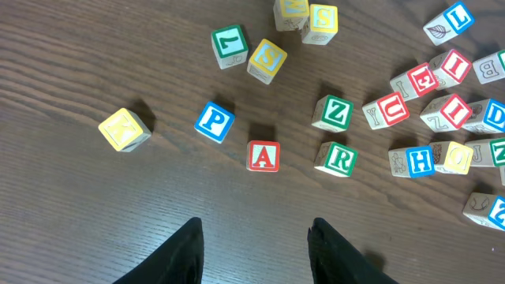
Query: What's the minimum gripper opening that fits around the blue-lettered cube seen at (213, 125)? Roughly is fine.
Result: 3 cm.
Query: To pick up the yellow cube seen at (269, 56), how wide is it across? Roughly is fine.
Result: 3 cm.
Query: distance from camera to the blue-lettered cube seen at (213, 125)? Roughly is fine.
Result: 25 cm.
